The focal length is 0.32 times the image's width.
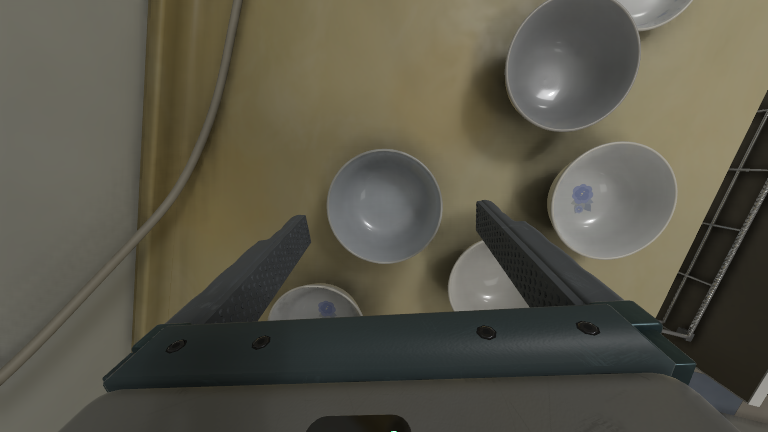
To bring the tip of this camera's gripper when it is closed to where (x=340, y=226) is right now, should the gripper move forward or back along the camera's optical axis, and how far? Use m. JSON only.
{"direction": "forward", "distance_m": 0.071}

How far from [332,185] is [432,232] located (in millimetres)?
107

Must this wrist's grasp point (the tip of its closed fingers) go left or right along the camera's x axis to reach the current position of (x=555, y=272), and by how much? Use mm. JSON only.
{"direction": "right", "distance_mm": 62}

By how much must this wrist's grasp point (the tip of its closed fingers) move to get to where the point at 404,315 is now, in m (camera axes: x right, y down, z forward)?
(0.001, 0.023, -0.132)

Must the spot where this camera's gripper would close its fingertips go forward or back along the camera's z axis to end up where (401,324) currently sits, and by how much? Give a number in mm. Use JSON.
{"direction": "back", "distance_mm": 135}

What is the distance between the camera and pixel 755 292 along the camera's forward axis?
42.2 centimetres

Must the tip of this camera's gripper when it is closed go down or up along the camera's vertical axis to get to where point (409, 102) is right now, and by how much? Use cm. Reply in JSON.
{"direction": "up", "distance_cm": 13.0}

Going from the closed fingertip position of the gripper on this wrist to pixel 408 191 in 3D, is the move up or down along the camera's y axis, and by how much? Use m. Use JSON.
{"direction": "up", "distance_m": 0.032}

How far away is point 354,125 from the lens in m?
0.30

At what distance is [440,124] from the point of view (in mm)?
299

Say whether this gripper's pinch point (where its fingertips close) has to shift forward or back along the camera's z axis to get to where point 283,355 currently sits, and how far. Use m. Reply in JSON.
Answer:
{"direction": "back", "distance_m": 0.141}

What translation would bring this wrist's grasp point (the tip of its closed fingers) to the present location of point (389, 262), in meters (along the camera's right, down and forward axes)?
(0.001, 0.042, 0.061)

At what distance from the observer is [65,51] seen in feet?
0.68

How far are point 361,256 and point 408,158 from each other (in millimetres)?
106

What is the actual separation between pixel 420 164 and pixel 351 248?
10.7 centimetres

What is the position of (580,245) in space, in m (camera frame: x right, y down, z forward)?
(0.200, 0.030, 0.274)

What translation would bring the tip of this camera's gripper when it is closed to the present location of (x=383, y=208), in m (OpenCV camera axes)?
(-0.005, -0.014, 0.101)

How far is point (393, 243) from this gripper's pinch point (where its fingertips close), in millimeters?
94

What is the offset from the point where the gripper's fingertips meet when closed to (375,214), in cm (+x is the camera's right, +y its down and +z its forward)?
(-1.5, -0.7, 10.3)

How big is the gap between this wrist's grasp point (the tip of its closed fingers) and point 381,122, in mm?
145
